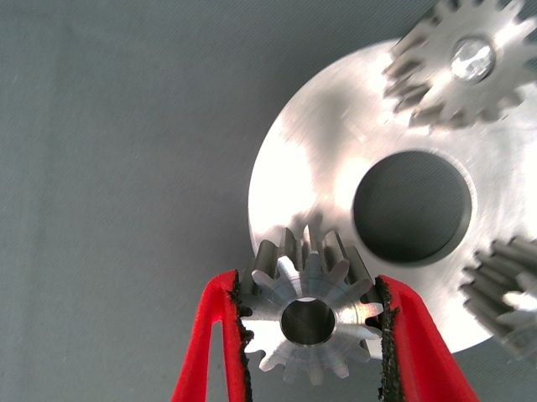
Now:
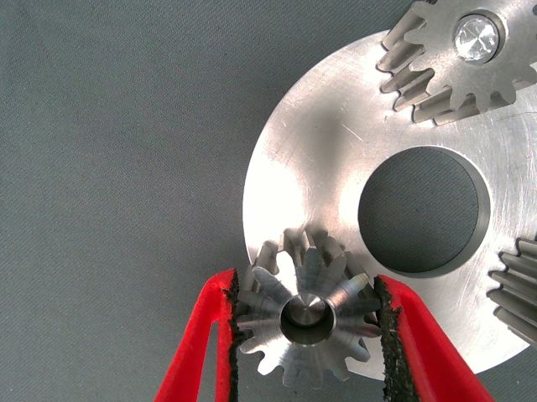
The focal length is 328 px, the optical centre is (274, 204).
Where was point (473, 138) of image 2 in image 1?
[464, 146]
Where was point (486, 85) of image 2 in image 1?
[474, 103]
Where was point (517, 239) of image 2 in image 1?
[492, 241]
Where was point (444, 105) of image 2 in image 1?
[436, 117]
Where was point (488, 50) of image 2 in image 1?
[480, 72]
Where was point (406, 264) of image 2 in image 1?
[392, 253]
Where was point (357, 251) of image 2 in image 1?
[349, 238]
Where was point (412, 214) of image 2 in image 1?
[402, 210]
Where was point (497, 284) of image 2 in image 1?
[469, 279]
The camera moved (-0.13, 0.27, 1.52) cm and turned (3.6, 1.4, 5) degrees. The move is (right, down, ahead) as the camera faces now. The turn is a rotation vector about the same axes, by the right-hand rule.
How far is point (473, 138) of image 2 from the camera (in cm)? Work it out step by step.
Match in image 1: (464, 146)
Lens distortion: small
Without the rotation = (464, 146) rotated by (-3.6, -1.4, -5) degrees = (447, 152)
Disparity in x = 447 − 473 = -26 px
Pixels from centre = 447 − 274 = 173 px
Depth = (focal length × move right − pixels from centre × move ahead) / disparity = (328 × (-0.13) − 173 × 1.52) / (-26) = (-42.64 − 262.96) / (-26) = -305.6 / (-26) = 11.8 cm
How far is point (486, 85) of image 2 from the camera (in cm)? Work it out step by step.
Match in image 1: (474, 103)
Lens distortion: small
Without the rotation = (474, 103) rotated by (-3.6, -1.4, -5) degrees = (451, 110)
Disparity in x = 451 − 486 = -35 px
Pixels from centre = 451 − 274 = 177 px
Depth = (focal length × move right − pixels from centre × move ahead) / disparity = (328 × (-0.13) − 177 × 1.52) / (-35) = (-42.64 − 269.04) / (-35) = -311.68 / (-35) = 8.9 cm
